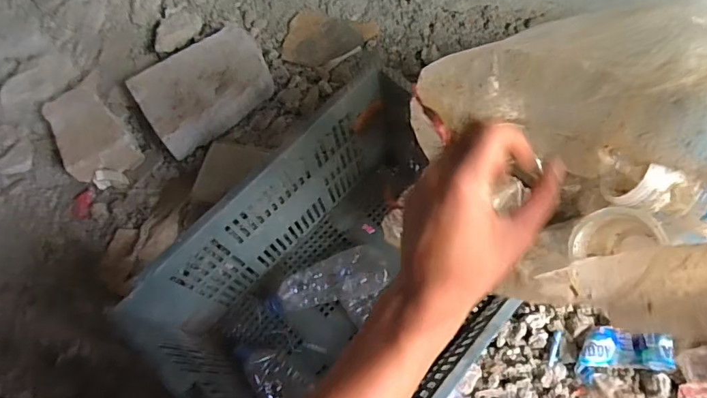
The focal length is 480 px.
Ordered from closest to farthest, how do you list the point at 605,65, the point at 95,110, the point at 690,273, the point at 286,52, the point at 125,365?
the point at 690,273 → the point at 605,65 → the point at 125,365 → the point at 95,110 → the point at 286,52

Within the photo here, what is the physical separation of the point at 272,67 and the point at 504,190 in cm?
84.7

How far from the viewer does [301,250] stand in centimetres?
85.8

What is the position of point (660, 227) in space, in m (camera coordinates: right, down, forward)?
(0.297, 0.028, 0.449)

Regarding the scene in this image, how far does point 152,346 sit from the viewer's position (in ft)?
1.932

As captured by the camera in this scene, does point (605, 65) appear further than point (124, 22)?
No

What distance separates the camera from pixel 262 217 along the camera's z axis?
27.94 inches

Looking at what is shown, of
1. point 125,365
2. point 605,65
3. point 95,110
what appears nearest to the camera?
point 605,65

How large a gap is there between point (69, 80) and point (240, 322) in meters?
0.673

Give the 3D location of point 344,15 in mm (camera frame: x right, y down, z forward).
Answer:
(-18, -409, 1095)

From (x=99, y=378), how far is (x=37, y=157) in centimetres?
47.5

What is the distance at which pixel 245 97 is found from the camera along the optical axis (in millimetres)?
991

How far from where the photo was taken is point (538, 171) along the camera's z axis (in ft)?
1.047

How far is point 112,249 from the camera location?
2.855 feet

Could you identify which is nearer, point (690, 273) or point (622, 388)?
point (690, 273)

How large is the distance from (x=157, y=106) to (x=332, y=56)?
381mm

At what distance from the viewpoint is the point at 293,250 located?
85.3 centimetres

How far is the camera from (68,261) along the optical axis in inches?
35.56

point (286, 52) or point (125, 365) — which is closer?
point (125, 365)

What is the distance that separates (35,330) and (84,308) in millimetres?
77

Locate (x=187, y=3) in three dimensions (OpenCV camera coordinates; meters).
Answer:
(-0.381, -0.449, 1.146)

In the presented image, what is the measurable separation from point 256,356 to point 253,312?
0.290 feet

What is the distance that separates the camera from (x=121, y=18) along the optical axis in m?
1.144
